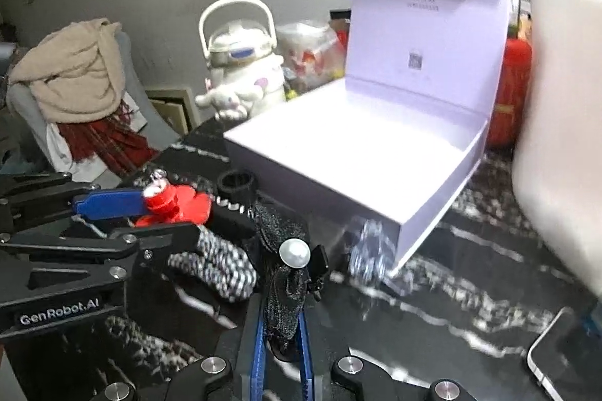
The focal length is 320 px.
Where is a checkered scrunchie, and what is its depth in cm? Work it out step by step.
Location: (216, 264)
Opposite edges: (204, 284), (231, 242)
Span in pixels = sqrt((231 - 204)^2 + (284 - 242)^2) = 50 px
Physical span: about 4.2 cm
Distance = focal length * physical span / span in pixels = 320 * 4.2 / 50 = 26.9 cm
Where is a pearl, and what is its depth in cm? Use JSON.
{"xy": [294, 253], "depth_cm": 11.1}
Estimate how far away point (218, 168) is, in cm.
39.8
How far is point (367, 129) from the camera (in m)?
0.413
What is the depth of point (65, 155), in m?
0.746
